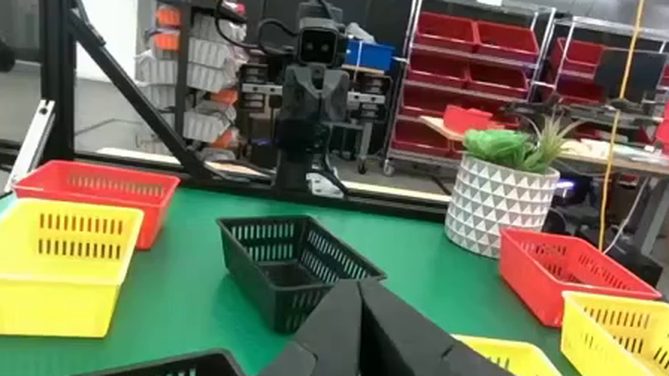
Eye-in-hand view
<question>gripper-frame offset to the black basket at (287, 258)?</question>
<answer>1.3 in left, 6.8 in down and 15.1 in forward</answer>
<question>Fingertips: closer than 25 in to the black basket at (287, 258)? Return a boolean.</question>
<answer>True</answer>
